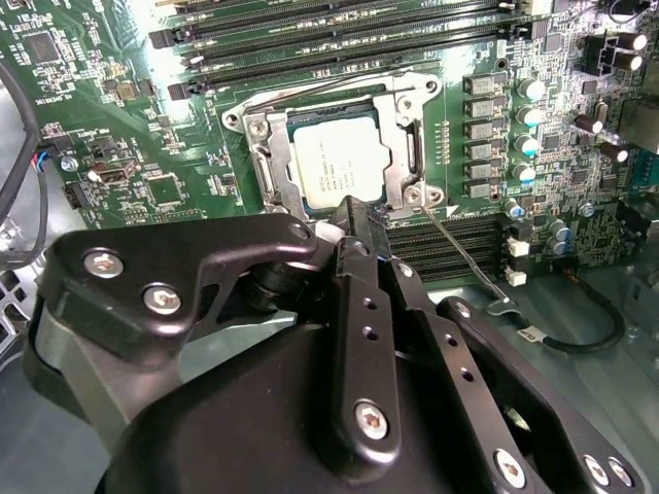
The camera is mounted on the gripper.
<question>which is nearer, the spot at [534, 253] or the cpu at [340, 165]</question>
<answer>In the comparison between the spot at [534, 253] and the cpu at [340, 165], the closer to the camera is the cpu at [340, 165].</answer>
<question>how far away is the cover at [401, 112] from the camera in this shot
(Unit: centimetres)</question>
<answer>The camera is separated from the cover at [401, 112] by 18.7 cm.</answer>
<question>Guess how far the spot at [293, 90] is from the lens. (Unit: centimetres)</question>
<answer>The distance between the lens and the spot at [293, 90] is 18.5 cm.</answer>
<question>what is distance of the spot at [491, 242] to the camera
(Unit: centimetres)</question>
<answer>The spot at [491, 242] appears at a camera distance of 22.6 cm.</answer>
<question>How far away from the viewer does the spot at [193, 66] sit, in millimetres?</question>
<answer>The camera sees the spot at [193, 66] at a depth of 175 mm.</answer>
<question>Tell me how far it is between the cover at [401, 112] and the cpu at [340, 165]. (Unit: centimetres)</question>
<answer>The cover at [401, 112] and the cpu at [340, 165] sit about 3.7 cm from each other.</answer>
